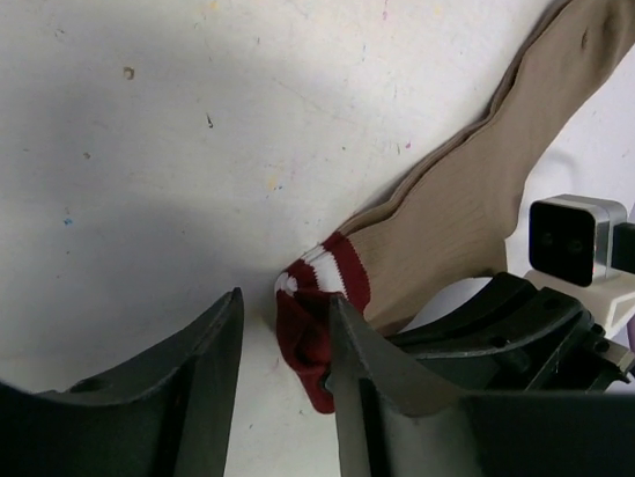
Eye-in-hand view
| point [546, 78] or point [263, 292] nearer camera | point [263, 292] |
| camera depth of point [591, 39] (cm) | 26.9 |
| point [219, 279] depth (cm) | 15.1 |
| range to point [553, 2] (cm) | 24.8 |
